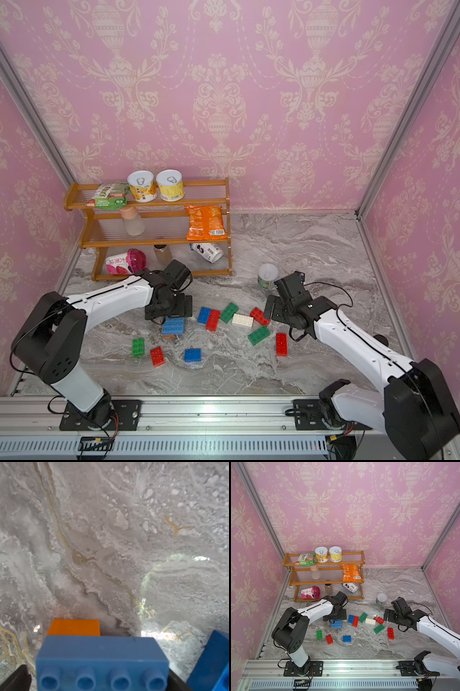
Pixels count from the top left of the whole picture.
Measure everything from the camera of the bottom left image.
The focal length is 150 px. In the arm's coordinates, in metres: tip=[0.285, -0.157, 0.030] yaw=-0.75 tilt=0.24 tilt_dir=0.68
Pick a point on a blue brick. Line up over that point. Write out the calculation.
Blue brick: pixel (102, 662)
Going straight down, the gripper lands at: (93, 670)
Error right in the image ≈ 0.005 m
Error up in the image ≈ 0.018 m
Image right, in the arm's axes = (cos(yaw), sin(yaw)) = (cos(-0.75), sin(-0.75)) = (0.732, -0.682)
Image up, in the arm's axes = (-sin(yaw), cos(yaw)) = (0.682, 0.732)
Move = error right × image right + error up × image up = 0.005 × (0.732, -0.682) + 0.018 × (0.682, 0.732) = (0.016, 0.010) m
New position = tip + move = (0.285, -0.157) + (0.016, 0.010) = (0.301, -0.147) m
Length of the move = √(0.016² + 0.010²) = 0.019 m
Lined up before moving (within 0.02 m)? 0.019 < 0.02, so yes
